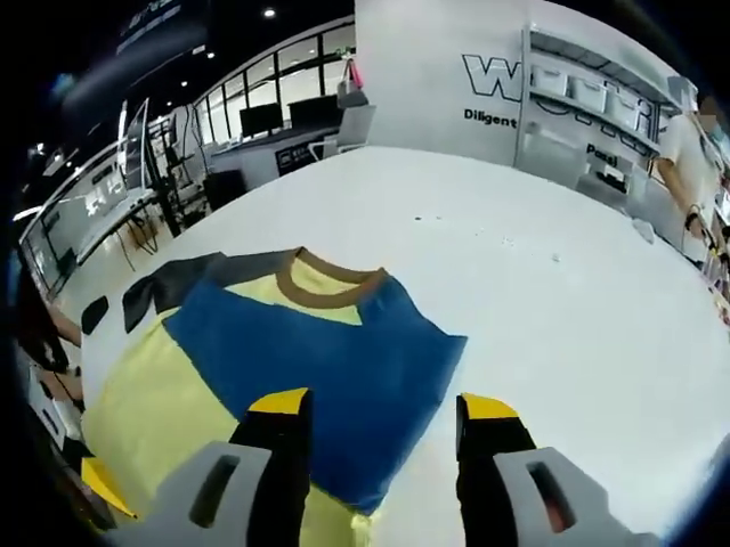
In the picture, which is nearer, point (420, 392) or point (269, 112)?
point (420, 392)

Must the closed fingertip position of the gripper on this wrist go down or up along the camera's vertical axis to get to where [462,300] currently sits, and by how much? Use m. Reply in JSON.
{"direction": "up", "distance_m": 0.040}

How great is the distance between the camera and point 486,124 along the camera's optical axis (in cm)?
181.9

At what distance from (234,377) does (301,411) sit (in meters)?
0.136

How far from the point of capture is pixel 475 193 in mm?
472

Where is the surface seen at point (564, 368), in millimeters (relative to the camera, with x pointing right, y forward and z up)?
(173, 166, -78)

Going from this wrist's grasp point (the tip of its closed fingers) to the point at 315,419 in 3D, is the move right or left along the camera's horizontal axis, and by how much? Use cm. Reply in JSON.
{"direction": "left", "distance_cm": 5.6}

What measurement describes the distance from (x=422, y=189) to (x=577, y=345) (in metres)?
0.413

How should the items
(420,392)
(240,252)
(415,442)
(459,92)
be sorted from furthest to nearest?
(459,92) → (240,252) → (420,392) → (415,442)

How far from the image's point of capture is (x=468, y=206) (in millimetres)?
413

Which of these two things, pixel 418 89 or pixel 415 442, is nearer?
pixel 415 442

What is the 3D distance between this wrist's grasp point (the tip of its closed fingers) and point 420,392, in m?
0.044

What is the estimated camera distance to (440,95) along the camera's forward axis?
5.939ft

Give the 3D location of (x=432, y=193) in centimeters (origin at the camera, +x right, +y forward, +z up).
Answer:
(11.1, 46.4, 19.0)

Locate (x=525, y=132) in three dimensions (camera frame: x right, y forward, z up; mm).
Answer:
(1076, 1267, 1124)

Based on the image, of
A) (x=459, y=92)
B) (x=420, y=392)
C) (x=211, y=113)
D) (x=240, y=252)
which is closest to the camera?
(x=420, y=392)

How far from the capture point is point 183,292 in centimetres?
25.1

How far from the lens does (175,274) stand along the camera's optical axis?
0.891 ft

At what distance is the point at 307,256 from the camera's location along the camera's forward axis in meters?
0.295

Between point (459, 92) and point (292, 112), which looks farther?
point (292, 112)

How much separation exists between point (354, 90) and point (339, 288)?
253.3cm

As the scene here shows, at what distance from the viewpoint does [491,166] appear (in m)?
0.682

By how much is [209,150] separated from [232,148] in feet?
2.869

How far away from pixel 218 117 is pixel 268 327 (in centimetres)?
620.1

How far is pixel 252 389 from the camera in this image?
6.47 inches

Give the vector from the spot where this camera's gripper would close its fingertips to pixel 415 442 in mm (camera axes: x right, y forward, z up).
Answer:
(13, 6, -49)

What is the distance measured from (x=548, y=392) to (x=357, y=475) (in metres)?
0.164
